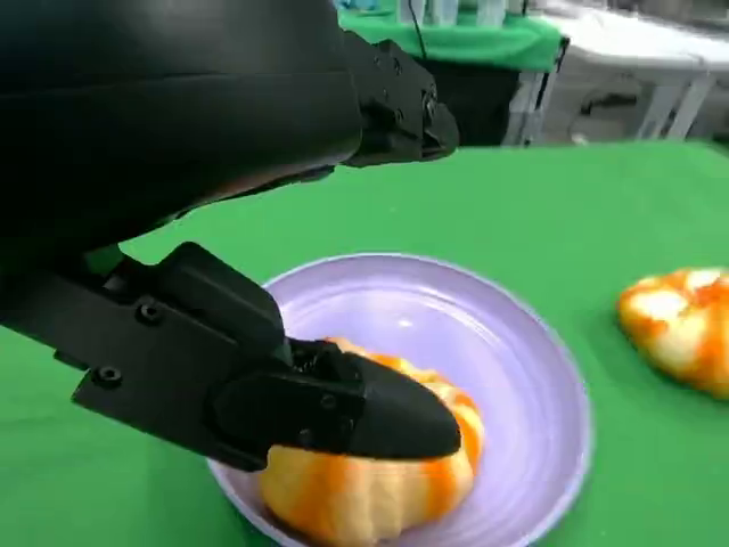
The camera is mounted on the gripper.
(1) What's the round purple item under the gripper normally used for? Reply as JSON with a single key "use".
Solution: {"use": "serving or holding food"}
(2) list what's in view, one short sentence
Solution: A black gripper, a light purple plate with a bread-like item on it, another similar item on a green surface, and some blurry clear items on a green-covered table behind.
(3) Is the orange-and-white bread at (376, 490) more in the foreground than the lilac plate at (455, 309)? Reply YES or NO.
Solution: YES
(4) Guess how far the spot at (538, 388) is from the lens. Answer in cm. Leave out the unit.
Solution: 24.7
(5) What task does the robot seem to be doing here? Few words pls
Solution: placing or picking up bread
